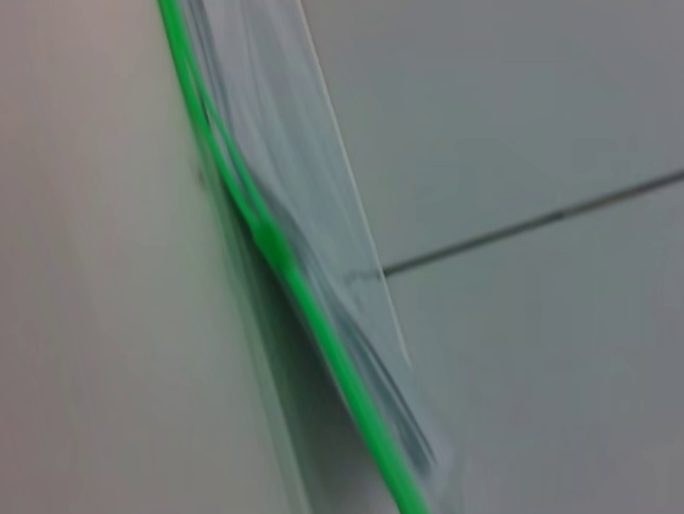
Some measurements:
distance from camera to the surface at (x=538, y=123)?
Roughly 45.3 centimetres.
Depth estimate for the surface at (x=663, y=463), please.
Maybe 42.0 centimetres.
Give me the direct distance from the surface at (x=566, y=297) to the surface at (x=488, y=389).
Best guess: 7.2 centimetres.
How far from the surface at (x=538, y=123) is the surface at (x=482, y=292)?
Approximately 11.0 centimetres.
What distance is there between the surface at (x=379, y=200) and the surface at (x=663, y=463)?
approx 22.7 centimetres
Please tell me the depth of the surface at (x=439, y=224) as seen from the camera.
Looks like 46.4 centimetres.
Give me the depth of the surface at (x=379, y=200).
Maybe 47.6 centimetres.
